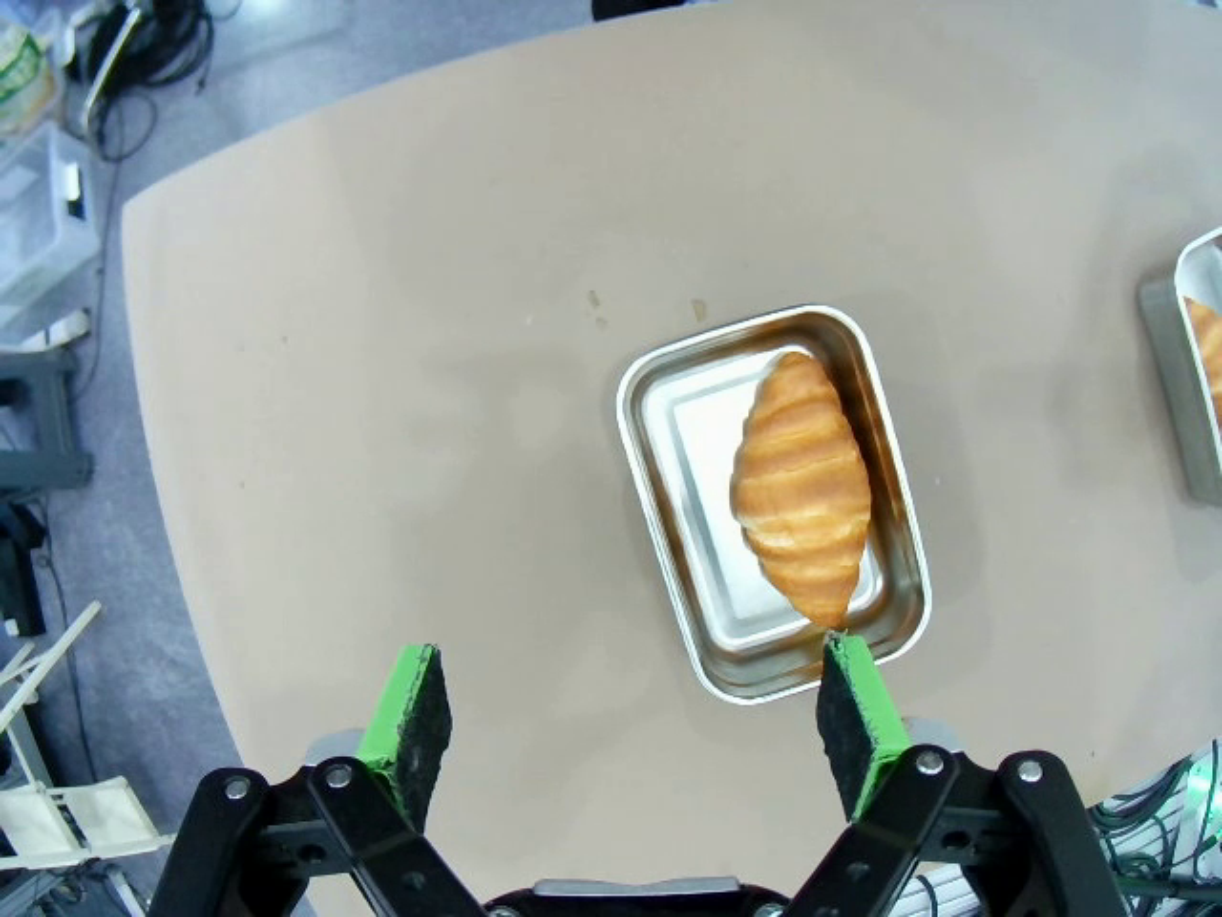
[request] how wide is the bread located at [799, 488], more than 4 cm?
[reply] Yep
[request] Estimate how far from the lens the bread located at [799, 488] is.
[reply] ~0.330 m
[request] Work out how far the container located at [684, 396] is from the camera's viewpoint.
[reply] ~0.368 m
